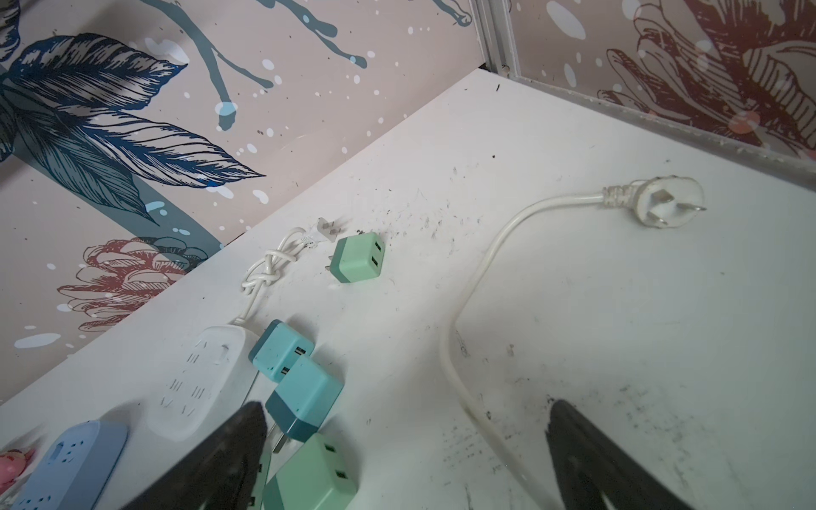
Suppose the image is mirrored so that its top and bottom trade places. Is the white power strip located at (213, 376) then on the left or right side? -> left
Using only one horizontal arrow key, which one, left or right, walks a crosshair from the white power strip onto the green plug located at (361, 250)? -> right
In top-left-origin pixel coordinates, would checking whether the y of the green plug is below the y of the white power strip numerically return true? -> yes
